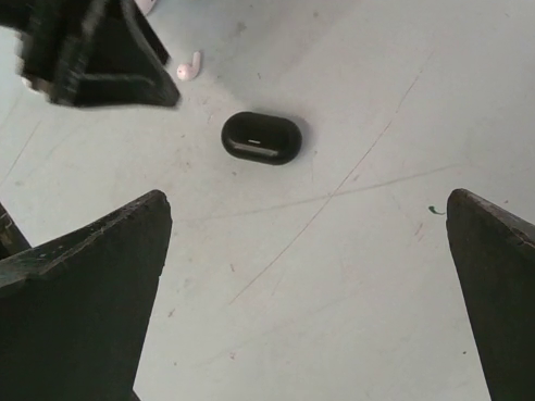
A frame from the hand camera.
> How far must I push the gripper forward so the fingertips line up with the white earbud located at (187, 71)?
23.5 cm
> Should the end effector go left or right so it's aligned with the white earbud located at (187, 71)?
left
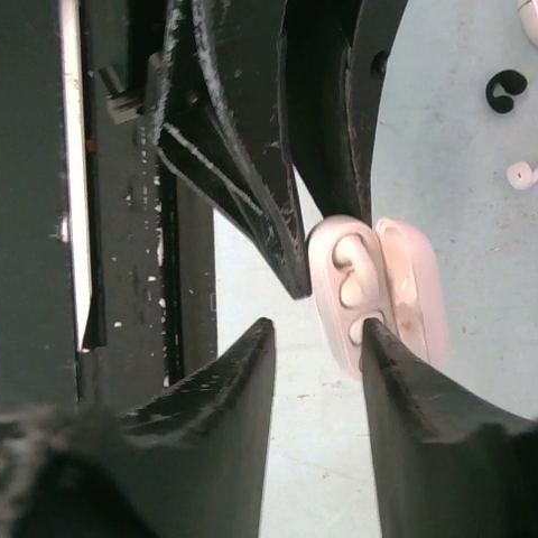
> How far must I push the gripper forward so the fingertips line up with the white earbud located at (523, 176)?
16.2 cm
> Should the end effector go left or right so it's aligned with the white earbud located at (523, 176)?
right
